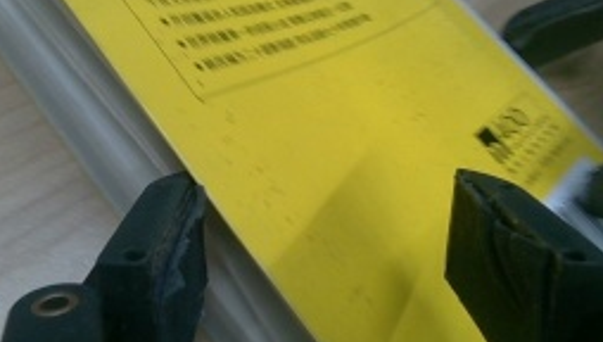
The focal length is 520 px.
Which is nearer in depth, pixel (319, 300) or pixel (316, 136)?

pixel (319, 300)

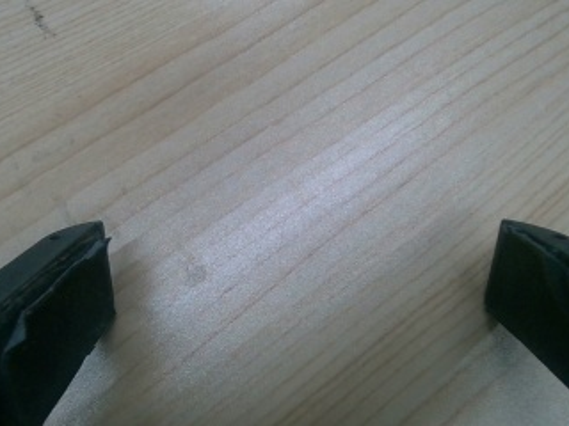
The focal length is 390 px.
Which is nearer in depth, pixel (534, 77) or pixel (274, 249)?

pixel (274, 249)

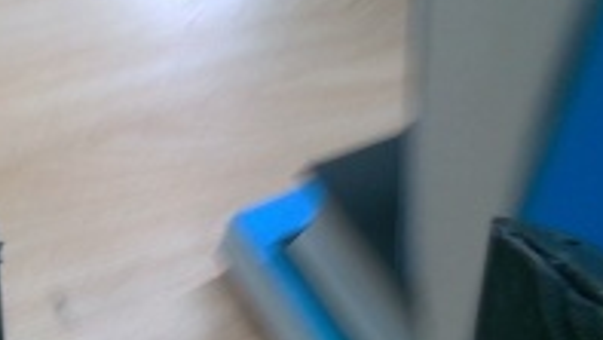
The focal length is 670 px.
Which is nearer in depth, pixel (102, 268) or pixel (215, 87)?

pixel (102, 268)

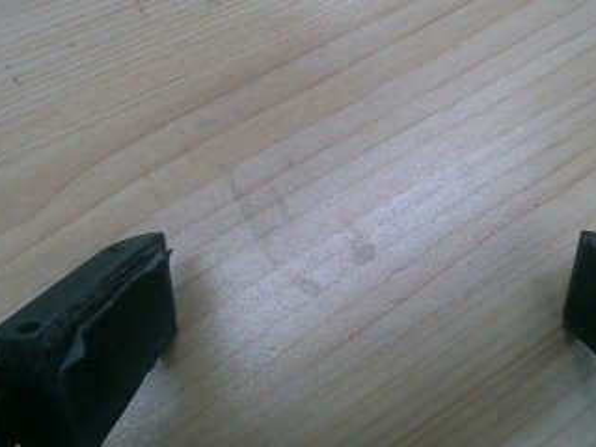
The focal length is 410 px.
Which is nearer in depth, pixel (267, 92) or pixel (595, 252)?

pixel (595, 252)

